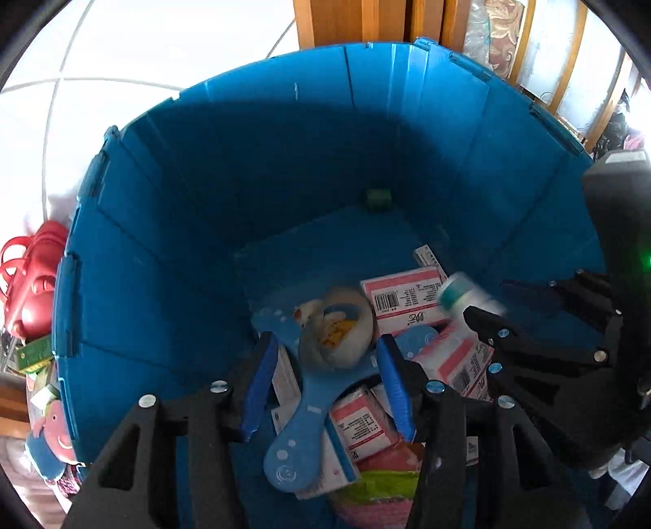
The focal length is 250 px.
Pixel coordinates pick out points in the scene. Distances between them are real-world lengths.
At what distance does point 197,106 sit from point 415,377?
30.7 centimetres

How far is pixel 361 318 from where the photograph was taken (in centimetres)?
31.4

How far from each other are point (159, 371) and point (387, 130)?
0.408 meters

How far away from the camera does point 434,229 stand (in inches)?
14.46

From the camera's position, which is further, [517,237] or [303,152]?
[303,152]

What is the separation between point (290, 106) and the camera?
249 mm

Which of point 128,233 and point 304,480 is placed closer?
point 128,233

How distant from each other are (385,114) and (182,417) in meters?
0.396

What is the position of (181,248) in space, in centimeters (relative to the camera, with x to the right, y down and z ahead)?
(-15.6, -2.9, 24.1)

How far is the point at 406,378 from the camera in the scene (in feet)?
0.276

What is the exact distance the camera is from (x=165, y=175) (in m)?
0.243

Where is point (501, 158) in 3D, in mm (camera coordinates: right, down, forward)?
(188, -125, 195)

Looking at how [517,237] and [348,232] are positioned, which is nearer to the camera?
[517,237]

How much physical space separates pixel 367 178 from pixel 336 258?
5.85 inches

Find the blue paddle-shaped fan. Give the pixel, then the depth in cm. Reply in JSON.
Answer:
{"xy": [301, 427], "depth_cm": 22.2}

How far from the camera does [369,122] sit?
0.309 metres

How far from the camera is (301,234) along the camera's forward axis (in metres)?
0.432

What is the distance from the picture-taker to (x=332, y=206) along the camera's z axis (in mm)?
431
